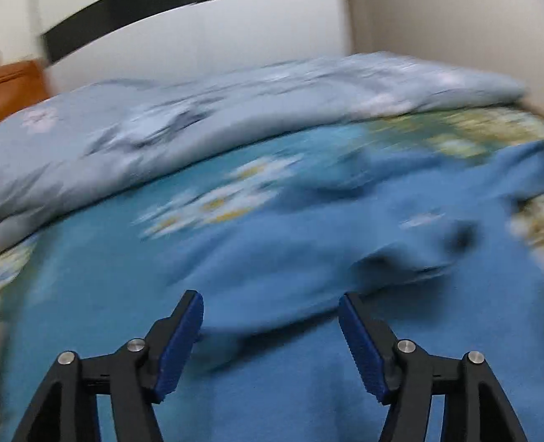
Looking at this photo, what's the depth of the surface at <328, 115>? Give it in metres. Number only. 0.396
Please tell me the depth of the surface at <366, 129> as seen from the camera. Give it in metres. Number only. 0.376
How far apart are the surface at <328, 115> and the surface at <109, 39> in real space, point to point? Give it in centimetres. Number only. 155.6
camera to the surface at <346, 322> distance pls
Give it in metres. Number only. 0.100
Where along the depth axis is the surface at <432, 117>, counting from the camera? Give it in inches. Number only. 17.6
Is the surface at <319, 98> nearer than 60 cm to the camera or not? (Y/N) Y
